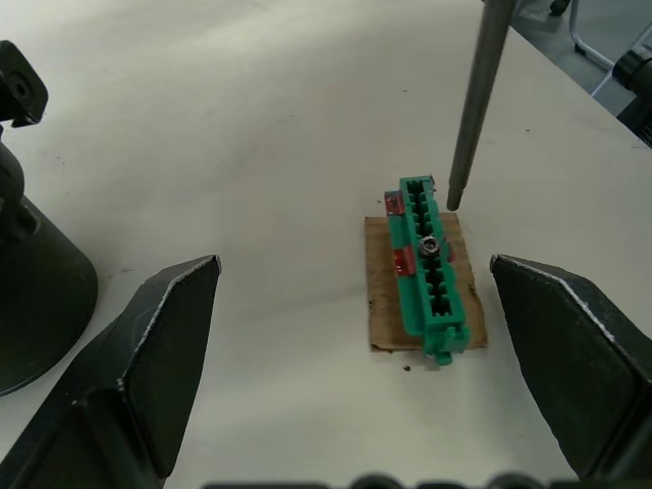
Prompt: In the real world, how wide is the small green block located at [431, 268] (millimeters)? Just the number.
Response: 13

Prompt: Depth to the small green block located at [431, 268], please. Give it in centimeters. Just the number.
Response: 9.2

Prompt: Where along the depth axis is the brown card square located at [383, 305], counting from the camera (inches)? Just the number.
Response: 3.8

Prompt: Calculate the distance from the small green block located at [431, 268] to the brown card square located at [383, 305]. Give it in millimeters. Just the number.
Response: 15

